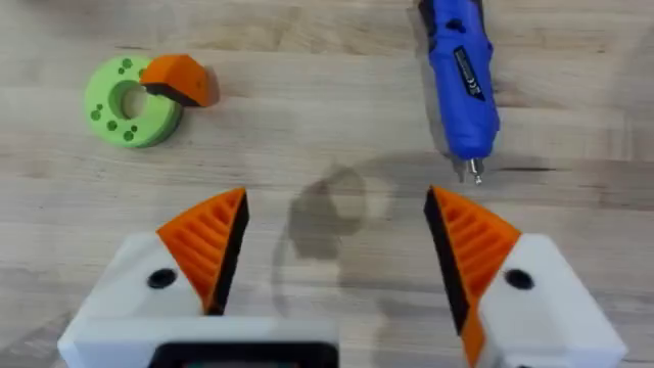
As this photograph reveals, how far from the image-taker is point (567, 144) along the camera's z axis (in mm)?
352

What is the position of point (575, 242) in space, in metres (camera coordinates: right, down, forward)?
(0.228, 0.060, 0.349)

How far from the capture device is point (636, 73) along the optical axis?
0.35 metres

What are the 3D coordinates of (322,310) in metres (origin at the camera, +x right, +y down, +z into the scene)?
(-0.009, 0.127, 0.360)

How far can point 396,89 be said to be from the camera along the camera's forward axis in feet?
1.19

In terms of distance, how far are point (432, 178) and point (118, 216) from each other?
312mm

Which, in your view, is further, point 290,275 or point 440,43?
point 290,275

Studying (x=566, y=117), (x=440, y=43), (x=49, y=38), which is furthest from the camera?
(x=49, y=38)

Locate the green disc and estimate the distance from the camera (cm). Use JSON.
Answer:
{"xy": [132, 100], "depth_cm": 37.1}

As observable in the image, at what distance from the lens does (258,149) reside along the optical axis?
36.7 cm

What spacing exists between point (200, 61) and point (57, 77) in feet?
0.49

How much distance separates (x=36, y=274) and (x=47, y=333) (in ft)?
0.20

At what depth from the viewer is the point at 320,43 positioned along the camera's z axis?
36.6cm

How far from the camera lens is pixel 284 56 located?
368 millimetres

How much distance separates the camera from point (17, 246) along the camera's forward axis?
0.38 m

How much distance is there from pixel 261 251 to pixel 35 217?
0.23 m

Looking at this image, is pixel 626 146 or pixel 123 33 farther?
pixel 123 33

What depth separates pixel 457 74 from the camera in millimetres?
319
